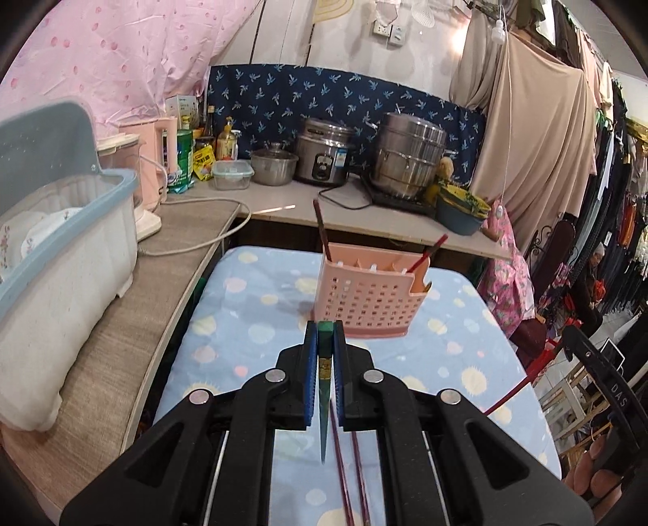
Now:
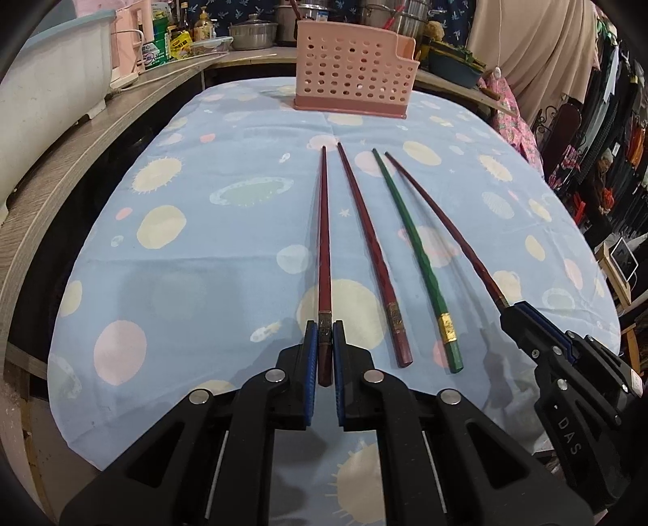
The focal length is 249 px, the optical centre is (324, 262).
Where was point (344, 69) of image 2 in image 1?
[360, 307]
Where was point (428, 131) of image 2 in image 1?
[423, 352]
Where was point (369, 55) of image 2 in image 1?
[385, 296]
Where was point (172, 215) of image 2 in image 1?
hidden
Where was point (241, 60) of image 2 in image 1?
[261, 214]
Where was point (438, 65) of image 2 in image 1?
[444, 214]
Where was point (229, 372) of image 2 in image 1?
out of view
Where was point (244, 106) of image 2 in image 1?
[267, 316]
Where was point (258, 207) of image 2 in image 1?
[291, 462]
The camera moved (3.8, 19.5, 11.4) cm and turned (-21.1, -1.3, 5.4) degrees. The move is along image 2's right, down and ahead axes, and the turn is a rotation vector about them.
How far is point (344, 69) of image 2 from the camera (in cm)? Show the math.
In image 1: (360, 307)
Lens distortion: too large to triangulate
Estimated depth: about 27.5 cm
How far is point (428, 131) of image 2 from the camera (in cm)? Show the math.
In image 1: (423, 352)
Lens distortion: too large to triangulate
Estimated depth: about 32.8 cm
